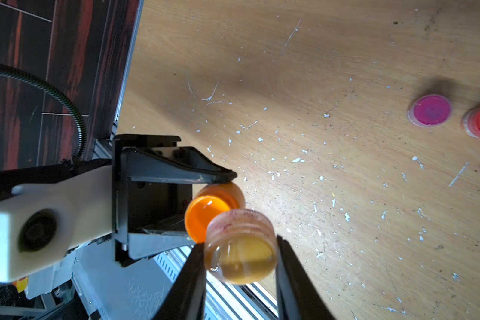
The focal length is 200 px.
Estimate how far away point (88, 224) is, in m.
0.147
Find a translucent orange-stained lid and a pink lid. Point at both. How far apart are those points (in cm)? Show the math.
Translucent orange-stained lid: pixel (240, 246), depth ≈ 7.9 cm
Pink lid: pixel (429, 114), depth ≈ 21.9 cm
Difference in the image plane ≈ 21.9 cm
Depth difference = 21.9 − 7.9 = 14.0 cm
Total distance = √(difference in the image plane² + depth difference²) = √(21.9² + 14.0²) = 26.0 cm
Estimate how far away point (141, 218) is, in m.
0.164
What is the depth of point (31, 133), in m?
0.568
